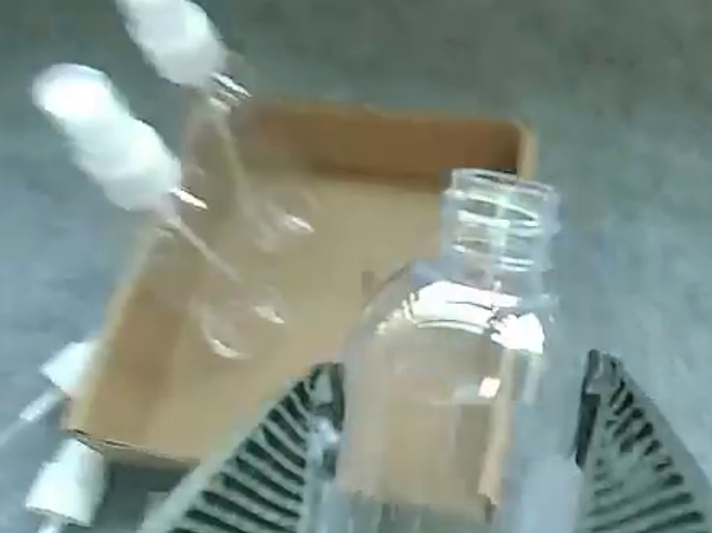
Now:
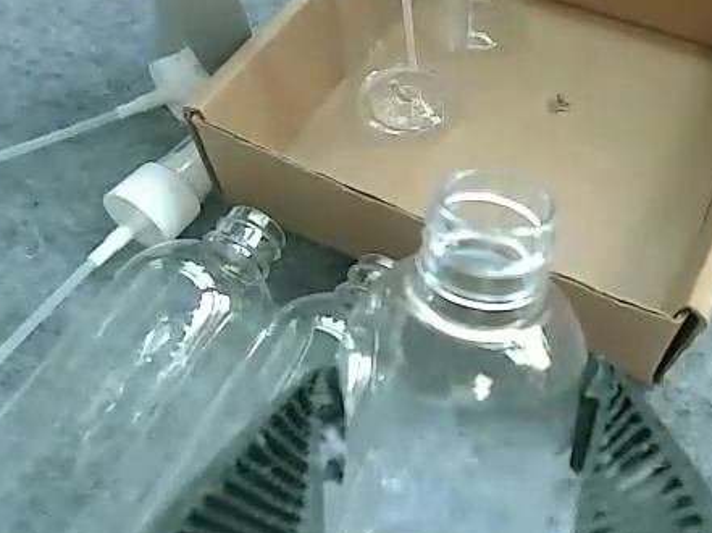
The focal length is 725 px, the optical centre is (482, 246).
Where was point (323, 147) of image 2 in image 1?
[182, 383]
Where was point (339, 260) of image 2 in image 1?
hidden
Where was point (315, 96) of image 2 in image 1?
[163, 339]
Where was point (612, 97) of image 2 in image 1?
[410, 257]
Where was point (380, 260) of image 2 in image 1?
hidden
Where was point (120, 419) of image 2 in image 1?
out of view
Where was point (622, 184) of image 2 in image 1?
hidden
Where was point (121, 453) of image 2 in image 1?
out of view
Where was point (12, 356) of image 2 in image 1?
out of view
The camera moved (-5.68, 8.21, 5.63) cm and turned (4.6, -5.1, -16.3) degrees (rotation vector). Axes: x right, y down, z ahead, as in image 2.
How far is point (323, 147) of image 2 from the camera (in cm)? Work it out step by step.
In image 1: (182, 383)
Lens distortion: small
Corrected for the turn = (182, 383) rotated by (-4.6, 5.1, 16.3) degrees = (217, 358)
Parallax in y = 358 - 147 = 211 px
Pixels from centre = 358 - 246 = 112 px
Depth = (focal length · move down - pixels from centre · move ahead) / parallax = (725 · 8.21 - 112 · 5.63) / 211 = (5952.25 - 630.56) / 211 = 5321.69 / 211 = 25.2 cm
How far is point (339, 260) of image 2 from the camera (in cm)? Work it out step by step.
In image 1: hidden, so can't triangulate
Depth ≈ 22.8 cm
